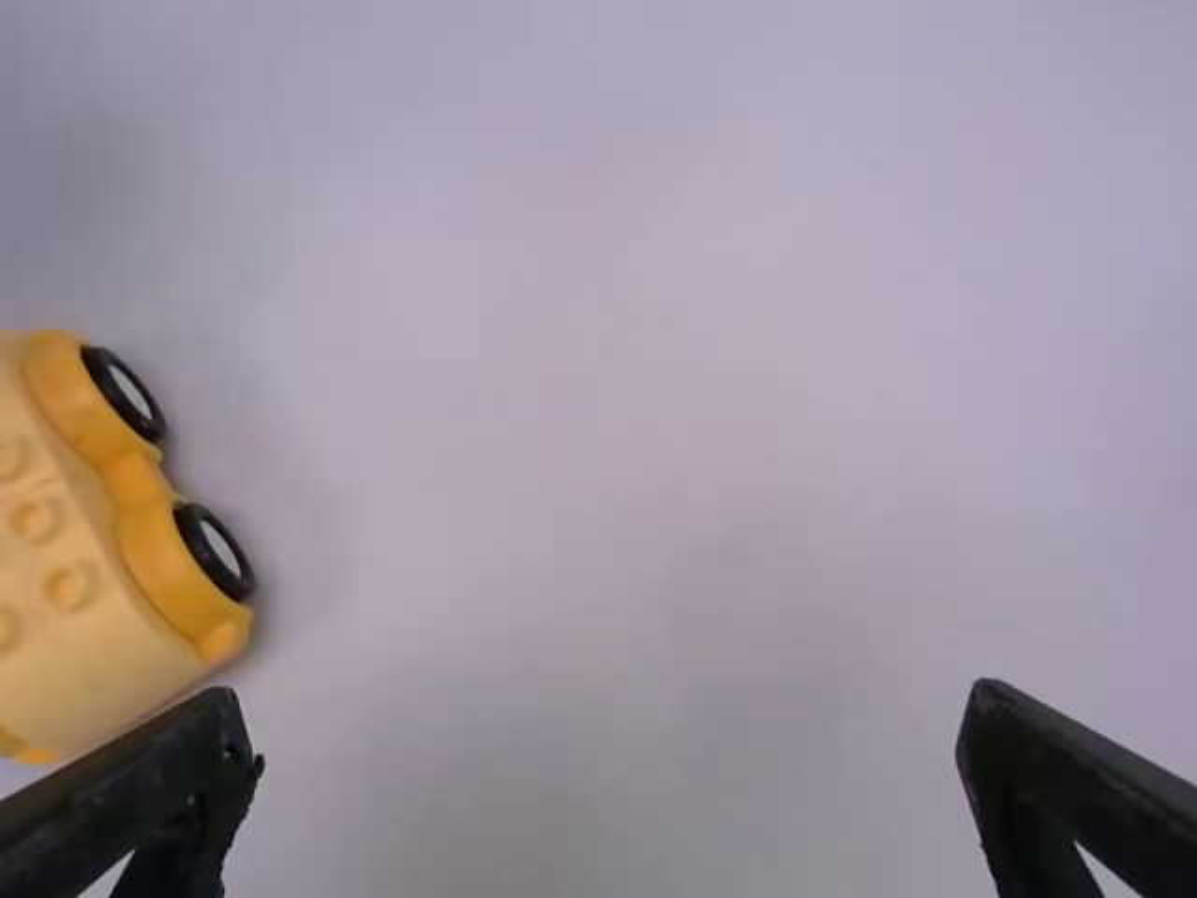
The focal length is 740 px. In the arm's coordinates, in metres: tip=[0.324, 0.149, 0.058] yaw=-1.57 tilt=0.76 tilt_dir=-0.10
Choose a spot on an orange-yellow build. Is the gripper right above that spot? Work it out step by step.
Orange-yellow build: pixel (115, 622)
Spot straight below the gripper: (571, 707)
Gap right in the picture ≈ -0.093 m
Gap up in the picture ≈ 0.018 m
Picture right, in the arm's axes = (cos(yaw), sin(yaw)) = (cos(-1.57), sin(-1.57)) = (0.001, -1.000)
Picture up, in the arm's axes = (-sin(yaw), cos(yaw)) = (1.000, 0.001)
Move = gap right * picture right + gap up * picture up = -0.093 * (0.001, -1.000) + 0.018 * (1.000, 0.001) = (0.018, 0.093) m
Target = tip + move = (0.324, 0.149) + (0.018, 0.093) = (0.342, 0.242) m
Length of the move = sqrt(0.018^2 + 0.093^2) = 0.095 m
Lined up (within 0.02 m)? 0.095 >= 0.02, so no
